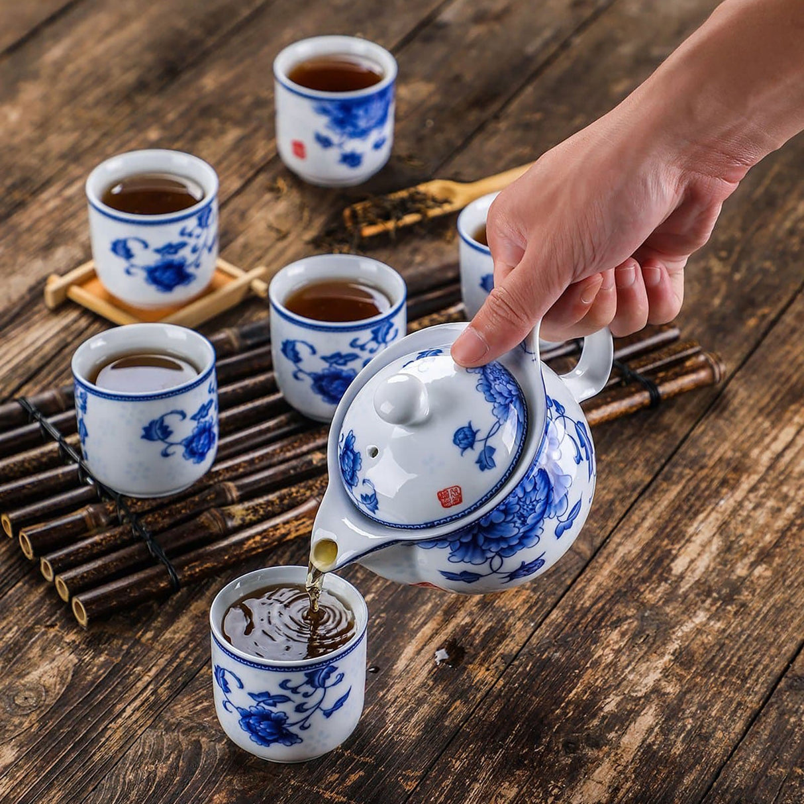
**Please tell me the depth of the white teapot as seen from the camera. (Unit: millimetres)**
645

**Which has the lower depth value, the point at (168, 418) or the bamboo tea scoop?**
point at (168, 418)

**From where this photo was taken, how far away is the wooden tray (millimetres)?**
901

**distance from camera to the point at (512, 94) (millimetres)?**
1094

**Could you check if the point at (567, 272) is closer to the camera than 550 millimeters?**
Nope.

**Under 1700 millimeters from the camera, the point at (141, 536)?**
Yep.

